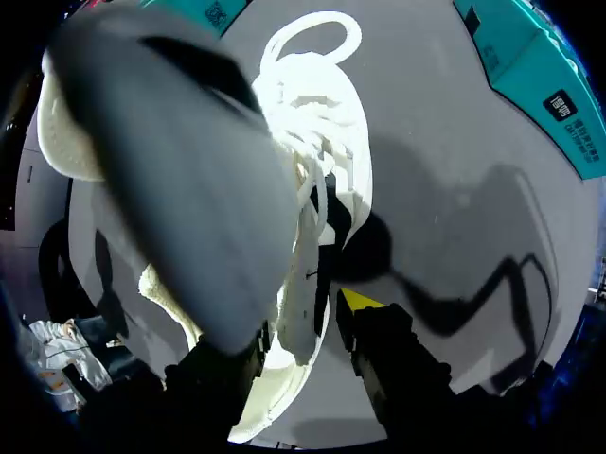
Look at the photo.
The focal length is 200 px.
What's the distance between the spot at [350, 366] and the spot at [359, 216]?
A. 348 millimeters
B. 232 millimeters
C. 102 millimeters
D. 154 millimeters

D

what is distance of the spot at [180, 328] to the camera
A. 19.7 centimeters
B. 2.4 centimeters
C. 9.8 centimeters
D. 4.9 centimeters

A

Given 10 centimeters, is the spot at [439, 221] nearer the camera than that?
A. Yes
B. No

B

